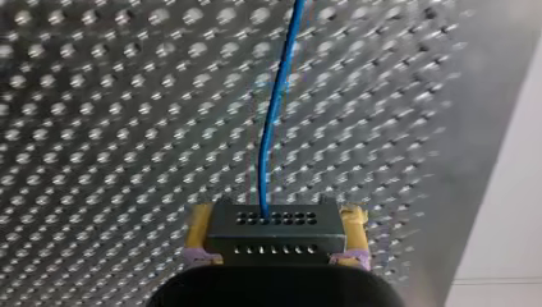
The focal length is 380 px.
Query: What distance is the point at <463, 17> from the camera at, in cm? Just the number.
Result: 22.6
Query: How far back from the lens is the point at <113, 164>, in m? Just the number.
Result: 0.282
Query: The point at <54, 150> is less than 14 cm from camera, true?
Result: no
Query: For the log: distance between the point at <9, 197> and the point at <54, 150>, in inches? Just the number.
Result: 2.6
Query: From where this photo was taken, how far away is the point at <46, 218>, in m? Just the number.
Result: 0.309
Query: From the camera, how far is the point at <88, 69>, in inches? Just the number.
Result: 9.5
